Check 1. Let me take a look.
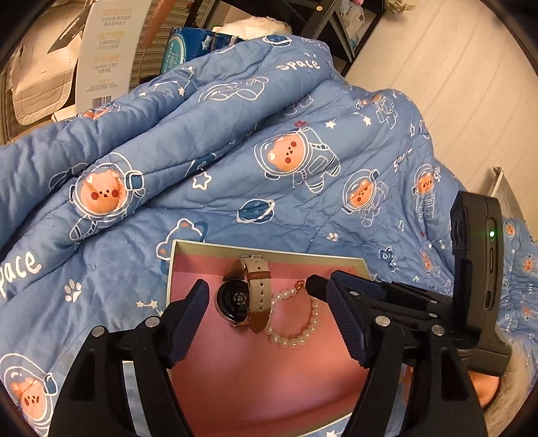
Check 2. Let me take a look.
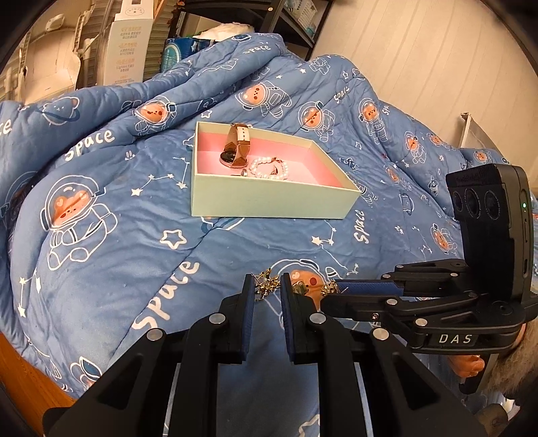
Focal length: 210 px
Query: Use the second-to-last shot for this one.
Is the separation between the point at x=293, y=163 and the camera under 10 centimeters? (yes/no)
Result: no
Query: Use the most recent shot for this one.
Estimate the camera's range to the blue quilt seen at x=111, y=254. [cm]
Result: 12.5
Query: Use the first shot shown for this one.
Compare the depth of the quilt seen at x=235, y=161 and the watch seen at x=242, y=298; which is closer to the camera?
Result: watch
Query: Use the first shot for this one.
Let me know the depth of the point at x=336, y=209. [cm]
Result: 29.5
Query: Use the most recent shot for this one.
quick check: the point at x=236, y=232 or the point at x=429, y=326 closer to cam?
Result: point at x=429, y=326
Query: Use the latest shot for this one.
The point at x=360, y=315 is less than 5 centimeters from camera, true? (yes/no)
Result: no
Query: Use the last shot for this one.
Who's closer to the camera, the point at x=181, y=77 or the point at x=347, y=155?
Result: point at x=181, y=77
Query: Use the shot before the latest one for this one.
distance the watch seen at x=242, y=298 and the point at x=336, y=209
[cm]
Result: 19.6
